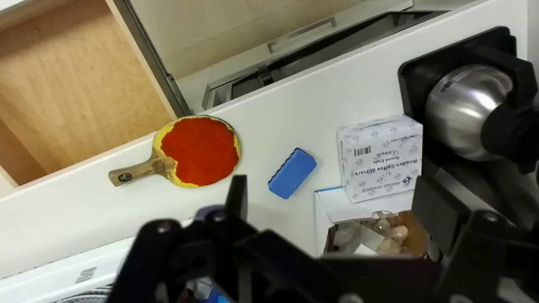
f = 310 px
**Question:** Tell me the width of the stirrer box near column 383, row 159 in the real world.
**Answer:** Around 16.1 cm, I'd say.

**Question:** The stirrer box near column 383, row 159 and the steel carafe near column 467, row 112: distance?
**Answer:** Roughly 16.8 cm in a straight line.

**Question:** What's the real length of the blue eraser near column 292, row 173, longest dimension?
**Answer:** Roughly 11.6 cm at its longest.

